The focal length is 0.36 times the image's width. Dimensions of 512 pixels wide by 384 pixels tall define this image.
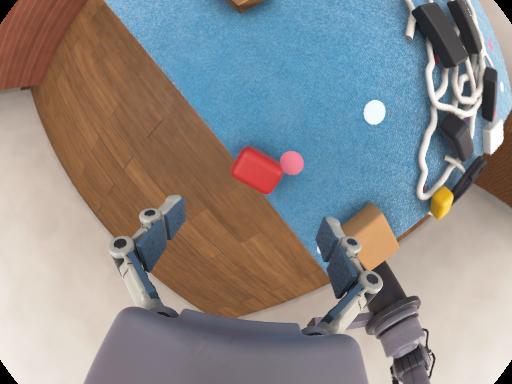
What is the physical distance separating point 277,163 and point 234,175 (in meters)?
0.064

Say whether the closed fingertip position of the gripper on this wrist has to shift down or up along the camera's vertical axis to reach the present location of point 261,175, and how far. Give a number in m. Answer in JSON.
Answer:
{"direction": "up", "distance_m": 0.043}

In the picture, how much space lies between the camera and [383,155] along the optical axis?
272 millimetres

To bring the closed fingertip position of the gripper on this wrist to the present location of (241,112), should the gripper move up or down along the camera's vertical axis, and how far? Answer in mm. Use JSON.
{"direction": "up", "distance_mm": 141}

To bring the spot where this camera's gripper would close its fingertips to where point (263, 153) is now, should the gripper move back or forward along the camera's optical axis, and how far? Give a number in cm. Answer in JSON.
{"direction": "forward", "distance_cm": 13.1}

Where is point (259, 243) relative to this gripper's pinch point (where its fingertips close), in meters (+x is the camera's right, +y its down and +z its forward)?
(0.029, 0.360, 1.188)

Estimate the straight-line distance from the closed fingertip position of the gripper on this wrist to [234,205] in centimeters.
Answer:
107.8

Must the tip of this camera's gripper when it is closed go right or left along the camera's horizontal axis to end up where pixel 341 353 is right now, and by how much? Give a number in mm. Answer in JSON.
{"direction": "right", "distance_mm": 26}

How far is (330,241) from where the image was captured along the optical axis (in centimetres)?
11.4

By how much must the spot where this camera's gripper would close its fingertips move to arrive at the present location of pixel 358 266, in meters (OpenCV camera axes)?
(0.061, 0.021, -0.051)

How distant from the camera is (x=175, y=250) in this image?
4.651ft

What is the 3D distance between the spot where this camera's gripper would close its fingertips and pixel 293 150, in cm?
17.8

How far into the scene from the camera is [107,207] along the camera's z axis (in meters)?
1.294

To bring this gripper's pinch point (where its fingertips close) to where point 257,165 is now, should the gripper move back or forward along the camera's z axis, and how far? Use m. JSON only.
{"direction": "forward", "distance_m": 0.110}

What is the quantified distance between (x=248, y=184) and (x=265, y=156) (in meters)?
0.047

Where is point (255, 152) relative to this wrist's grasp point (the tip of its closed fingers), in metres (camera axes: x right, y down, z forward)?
(0.002, -0.075, 0.112)

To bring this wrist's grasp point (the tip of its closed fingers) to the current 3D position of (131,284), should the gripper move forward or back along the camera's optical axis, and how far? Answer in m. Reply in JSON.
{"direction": "back", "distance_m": 0.076}

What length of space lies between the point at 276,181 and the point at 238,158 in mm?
62

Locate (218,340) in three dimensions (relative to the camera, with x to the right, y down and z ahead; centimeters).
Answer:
(-1.0, 3.8, 3.6)

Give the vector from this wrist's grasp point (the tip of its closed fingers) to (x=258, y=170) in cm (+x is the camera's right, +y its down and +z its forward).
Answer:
(0.6, -5.0, 11.3)
